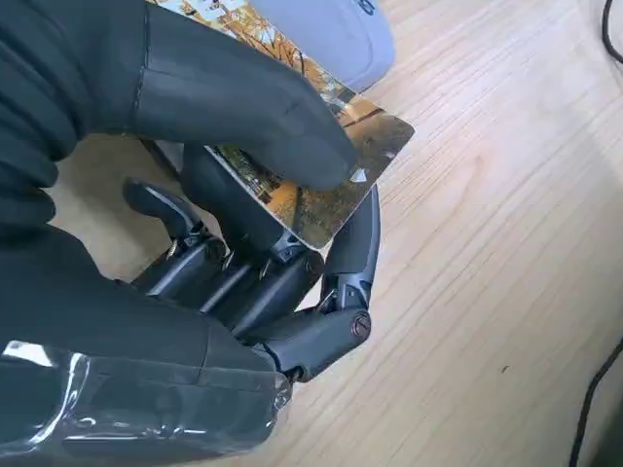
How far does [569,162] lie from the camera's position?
0.287 meters

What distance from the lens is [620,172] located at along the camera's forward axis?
0.315 m

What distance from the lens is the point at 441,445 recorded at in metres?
0.222

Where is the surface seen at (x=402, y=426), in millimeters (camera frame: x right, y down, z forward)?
(47, 99, 212)

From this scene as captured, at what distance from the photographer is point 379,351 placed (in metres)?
0.207

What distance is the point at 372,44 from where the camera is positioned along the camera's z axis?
185mm

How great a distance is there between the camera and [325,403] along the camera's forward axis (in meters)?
0.193

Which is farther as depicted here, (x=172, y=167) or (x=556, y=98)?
(x=556, y=98)

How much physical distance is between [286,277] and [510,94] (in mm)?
219

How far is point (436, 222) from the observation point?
23.0 centimetres

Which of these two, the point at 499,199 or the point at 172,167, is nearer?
the point at 172,167

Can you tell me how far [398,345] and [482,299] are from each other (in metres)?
0.066

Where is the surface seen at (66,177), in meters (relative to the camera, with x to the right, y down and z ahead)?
(-0.090, -0.021, 0.162)

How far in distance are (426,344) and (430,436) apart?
4.9cm

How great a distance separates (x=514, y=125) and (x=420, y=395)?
0.179 m

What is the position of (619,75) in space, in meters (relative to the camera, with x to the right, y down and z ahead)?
(0.251, -0.129, 0.324)

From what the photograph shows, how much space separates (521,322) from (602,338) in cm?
9.3

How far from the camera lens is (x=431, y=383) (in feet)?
0.726

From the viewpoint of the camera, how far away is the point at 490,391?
0.787ft

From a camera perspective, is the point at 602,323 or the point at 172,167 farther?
the point at 602,323

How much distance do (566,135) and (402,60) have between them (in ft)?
0.478
